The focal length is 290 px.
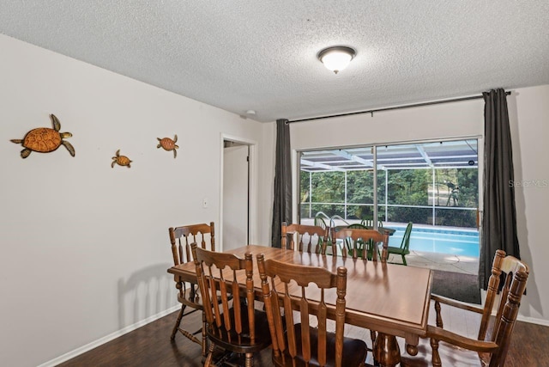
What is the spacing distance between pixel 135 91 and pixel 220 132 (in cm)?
126

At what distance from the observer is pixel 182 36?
6.69ft

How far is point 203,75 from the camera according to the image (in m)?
2.73

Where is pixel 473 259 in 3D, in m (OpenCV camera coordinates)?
(3.22, 1.22, 4.69)

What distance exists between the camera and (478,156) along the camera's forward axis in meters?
3.33

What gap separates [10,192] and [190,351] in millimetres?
1809

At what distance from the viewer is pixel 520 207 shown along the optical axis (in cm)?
303

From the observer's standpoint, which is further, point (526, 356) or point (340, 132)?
point (340, 132)

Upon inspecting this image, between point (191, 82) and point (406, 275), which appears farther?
point (191, 82)

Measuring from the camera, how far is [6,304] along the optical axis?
6.63ft

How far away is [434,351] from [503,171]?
96.2 inches

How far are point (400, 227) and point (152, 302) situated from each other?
10.9 feet

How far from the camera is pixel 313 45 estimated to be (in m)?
2.14

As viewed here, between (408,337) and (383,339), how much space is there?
19cm

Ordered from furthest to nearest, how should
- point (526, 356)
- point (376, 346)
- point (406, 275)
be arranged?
point (526, 356) > point (406, 275) > point (376, 346)

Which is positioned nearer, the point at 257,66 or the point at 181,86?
the point at 257,66

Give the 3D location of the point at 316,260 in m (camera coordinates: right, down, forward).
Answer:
(0.35, 0.64, 2.40)

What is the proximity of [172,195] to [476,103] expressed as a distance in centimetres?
356

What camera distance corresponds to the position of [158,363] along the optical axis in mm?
2246

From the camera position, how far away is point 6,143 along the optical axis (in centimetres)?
204

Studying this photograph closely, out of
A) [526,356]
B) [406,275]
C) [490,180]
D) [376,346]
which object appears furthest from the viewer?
[490,180]

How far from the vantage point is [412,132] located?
11.8 feet

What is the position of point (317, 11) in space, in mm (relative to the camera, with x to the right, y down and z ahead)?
(260, -1031, 1739)
